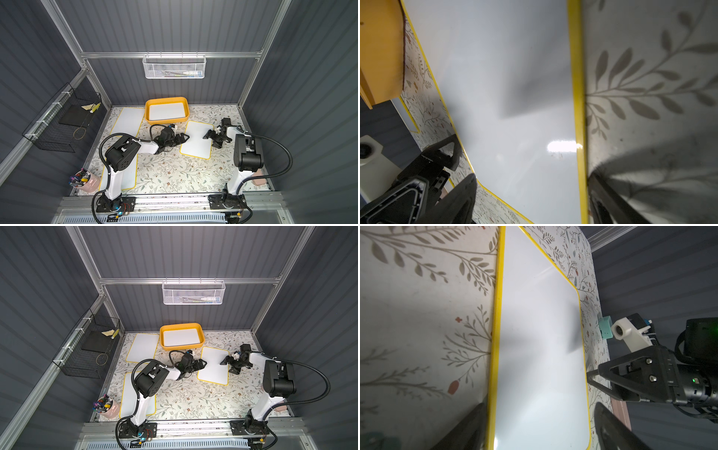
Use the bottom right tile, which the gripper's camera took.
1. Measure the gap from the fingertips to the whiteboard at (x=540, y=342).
8.0 cm
